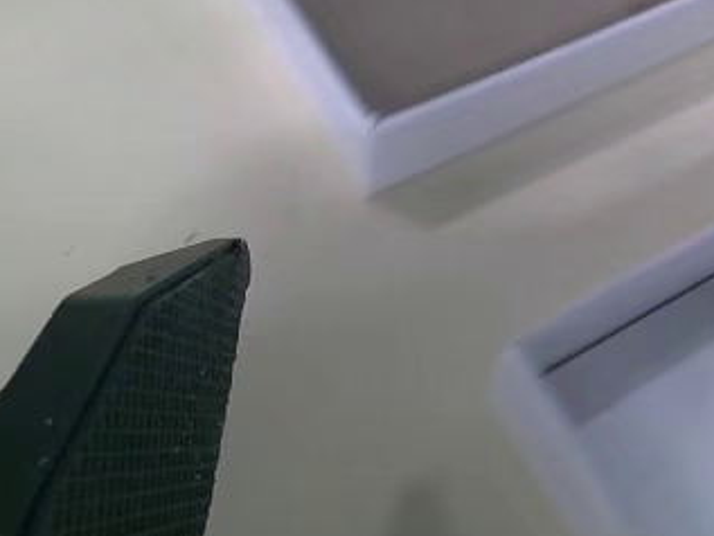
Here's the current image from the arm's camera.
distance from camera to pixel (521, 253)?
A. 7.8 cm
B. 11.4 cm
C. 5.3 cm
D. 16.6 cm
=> D. 16.6 cm
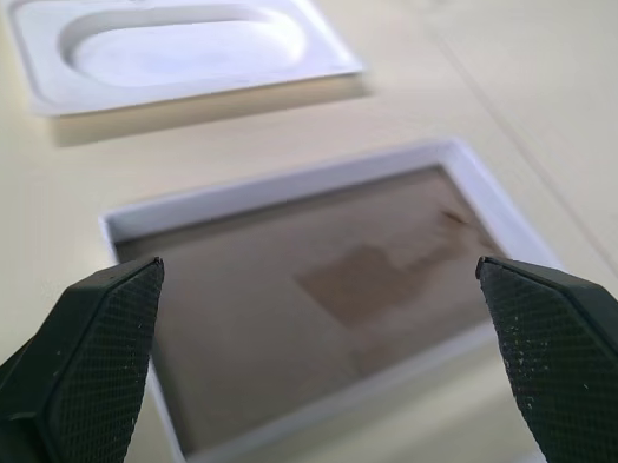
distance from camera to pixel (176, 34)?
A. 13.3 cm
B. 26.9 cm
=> B. 26.9 cm
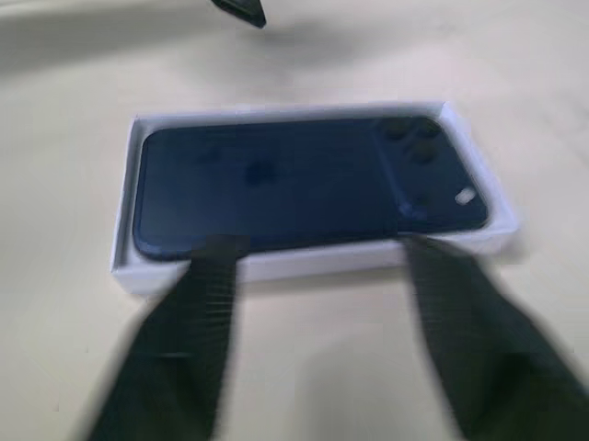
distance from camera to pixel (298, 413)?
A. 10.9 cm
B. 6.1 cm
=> A. 10.9 cm
